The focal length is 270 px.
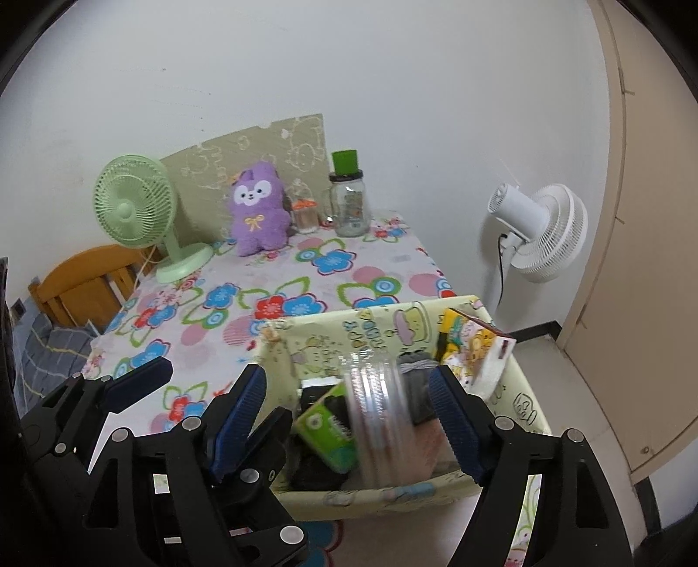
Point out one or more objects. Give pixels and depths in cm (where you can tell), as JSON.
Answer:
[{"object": "cartoon-print box", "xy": [392, 322], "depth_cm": 23.0}, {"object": "desk", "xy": [305, 279], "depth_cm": 46.3}, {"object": "blurred clear packet", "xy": [377, 418]}]

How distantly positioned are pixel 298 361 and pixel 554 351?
137.4 cm

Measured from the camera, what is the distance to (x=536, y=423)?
0.408 feet

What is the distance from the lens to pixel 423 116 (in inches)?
21.20

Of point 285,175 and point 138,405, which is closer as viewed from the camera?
point 138,405

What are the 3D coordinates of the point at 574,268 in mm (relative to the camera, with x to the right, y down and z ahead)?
(966, -132, 834)

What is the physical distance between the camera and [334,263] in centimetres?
49.4

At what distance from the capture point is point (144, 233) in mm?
431

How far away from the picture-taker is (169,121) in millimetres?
463

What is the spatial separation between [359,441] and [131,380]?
0.15m

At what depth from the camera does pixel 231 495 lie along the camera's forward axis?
5.7cm

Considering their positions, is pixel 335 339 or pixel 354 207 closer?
pixel 335 339

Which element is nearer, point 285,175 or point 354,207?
point 354,207

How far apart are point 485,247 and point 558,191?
0.32 metres

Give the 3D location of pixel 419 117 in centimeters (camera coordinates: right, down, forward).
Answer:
(18.0, -45.2, 54.1)

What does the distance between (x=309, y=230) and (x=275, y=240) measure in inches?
3.80

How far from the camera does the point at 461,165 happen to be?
0.62 metres

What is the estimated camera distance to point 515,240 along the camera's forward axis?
0.59 metres
